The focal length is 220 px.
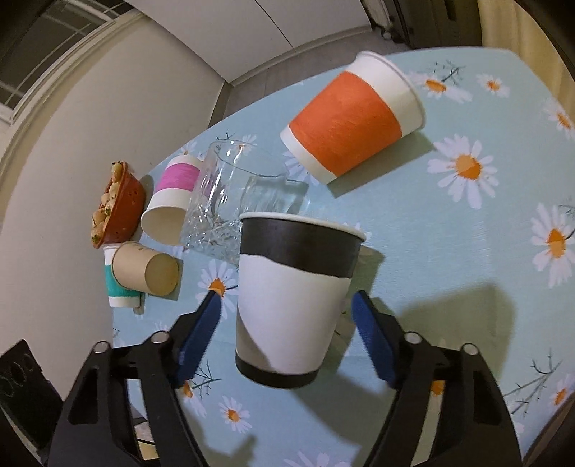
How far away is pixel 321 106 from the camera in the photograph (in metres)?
0.123

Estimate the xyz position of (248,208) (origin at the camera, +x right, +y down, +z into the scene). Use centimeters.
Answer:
(-2.5, -2.1, 15.0)

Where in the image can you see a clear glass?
(234,194)

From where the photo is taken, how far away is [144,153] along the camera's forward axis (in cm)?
72.3

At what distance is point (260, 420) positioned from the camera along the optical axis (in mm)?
144

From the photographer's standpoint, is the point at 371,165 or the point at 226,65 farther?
the point at 226,65

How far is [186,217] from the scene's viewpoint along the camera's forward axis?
15.9cm

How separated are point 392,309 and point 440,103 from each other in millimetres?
182

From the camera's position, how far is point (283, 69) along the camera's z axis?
0.999 meters

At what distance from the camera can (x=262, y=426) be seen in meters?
0.141

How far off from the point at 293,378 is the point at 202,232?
112 millimetres

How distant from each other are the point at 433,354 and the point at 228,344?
17.1 cm

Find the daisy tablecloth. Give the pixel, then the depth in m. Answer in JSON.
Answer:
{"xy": [449, 244], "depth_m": 0.114}

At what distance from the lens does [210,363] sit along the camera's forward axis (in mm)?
188

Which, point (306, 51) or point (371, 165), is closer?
point (371, 165)

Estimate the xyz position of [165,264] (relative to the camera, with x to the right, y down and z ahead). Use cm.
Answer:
(-13.9, 3.0, 23.0)

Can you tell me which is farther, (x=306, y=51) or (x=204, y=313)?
(x=306, y=51)

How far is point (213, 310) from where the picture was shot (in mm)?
103

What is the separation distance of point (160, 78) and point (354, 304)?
125.3 centimetres
